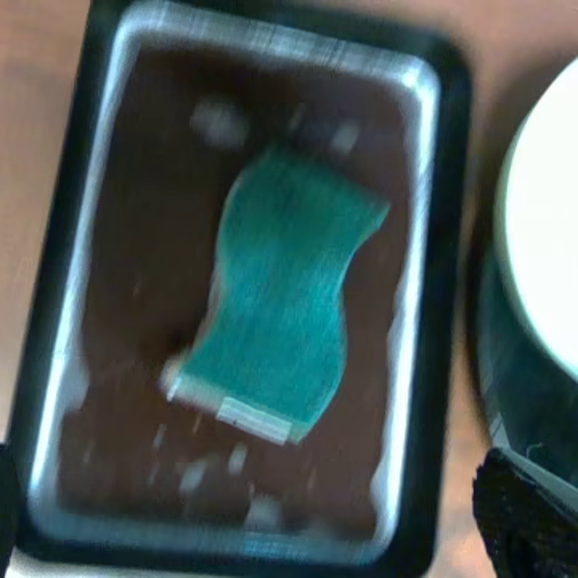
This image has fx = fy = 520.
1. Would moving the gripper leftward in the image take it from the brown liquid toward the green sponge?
No.
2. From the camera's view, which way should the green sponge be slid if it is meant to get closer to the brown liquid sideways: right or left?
Left.
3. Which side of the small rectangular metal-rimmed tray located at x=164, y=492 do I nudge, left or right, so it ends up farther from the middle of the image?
Right.
